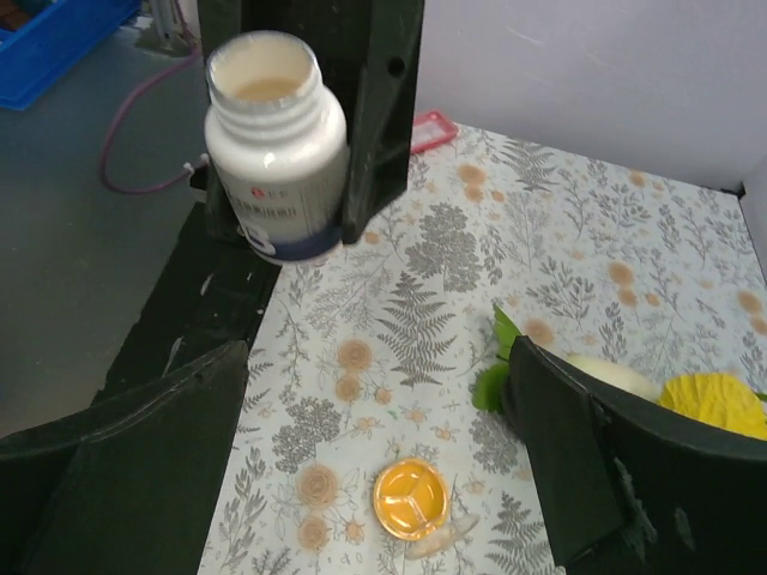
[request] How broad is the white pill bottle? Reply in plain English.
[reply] I'd estimate 4.9 cm.
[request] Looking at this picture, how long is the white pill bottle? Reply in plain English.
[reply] Best guess, 8.8 cm.
